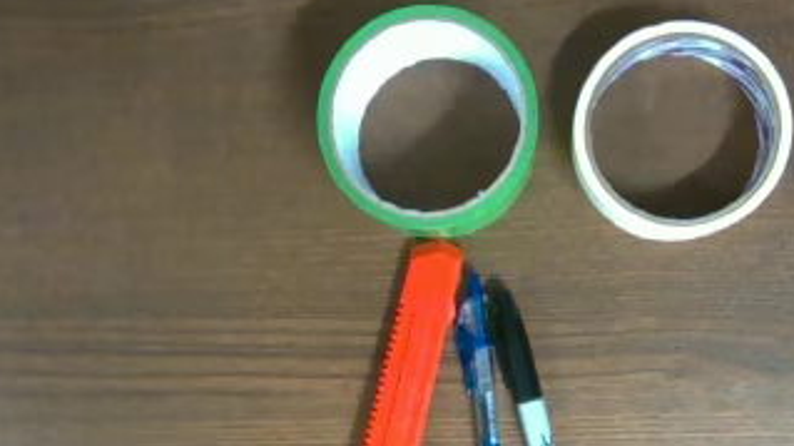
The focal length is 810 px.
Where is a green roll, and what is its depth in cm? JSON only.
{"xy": [419, 33], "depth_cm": 34.1}
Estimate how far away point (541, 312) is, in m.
0.374
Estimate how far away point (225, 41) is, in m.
0.387
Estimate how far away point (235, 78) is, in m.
0.387
